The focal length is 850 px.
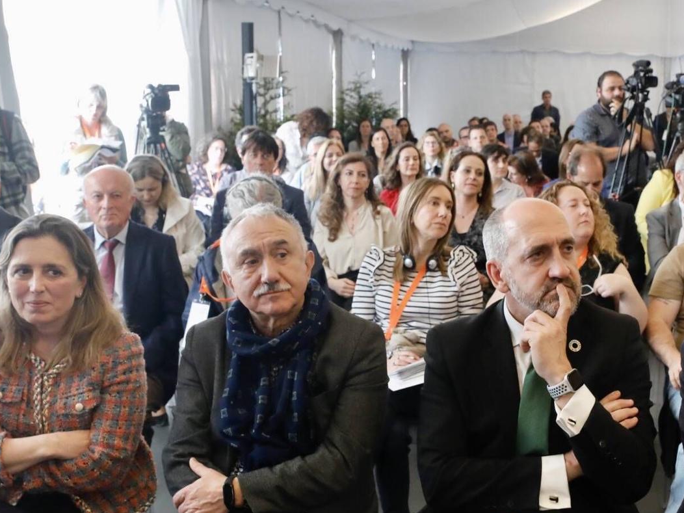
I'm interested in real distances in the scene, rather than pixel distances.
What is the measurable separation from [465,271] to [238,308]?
51.0 inches

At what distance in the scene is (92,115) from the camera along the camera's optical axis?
5.49 meters

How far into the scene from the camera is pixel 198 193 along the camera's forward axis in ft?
21.3

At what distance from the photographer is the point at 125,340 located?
2.18 meters

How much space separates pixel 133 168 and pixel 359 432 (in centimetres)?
267

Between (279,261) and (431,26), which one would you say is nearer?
(279,261)

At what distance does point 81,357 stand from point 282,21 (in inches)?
329

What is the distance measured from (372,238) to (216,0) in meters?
4.75

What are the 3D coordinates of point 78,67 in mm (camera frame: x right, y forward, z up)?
(-1862, 6275, 1346)

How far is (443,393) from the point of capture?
191 cm

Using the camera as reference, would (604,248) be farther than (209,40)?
No

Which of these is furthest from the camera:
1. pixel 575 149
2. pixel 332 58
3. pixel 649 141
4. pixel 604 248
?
pixel 332 58

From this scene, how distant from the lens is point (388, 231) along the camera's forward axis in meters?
4.26

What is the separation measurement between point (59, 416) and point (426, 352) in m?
0.87

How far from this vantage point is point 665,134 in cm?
501

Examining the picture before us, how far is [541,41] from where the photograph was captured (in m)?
17.4

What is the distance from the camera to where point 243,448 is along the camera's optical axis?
198 cm

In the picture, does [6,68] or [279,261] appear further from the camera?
[6,68]

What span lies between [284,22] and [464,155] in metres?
6.51

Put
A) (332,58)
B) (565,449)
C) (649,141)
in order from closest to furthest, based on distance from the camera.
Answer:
1. (565,449)
2. (649,141)
3. (332,58)

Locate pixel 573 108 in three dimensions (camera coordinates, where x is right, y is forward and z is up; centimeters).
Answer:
(491, 1770, 315)

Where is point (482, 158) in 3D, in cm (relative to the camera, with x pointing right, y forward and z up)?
(67, 401, 47)

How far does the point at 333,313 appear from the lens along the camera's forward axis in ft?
6.82
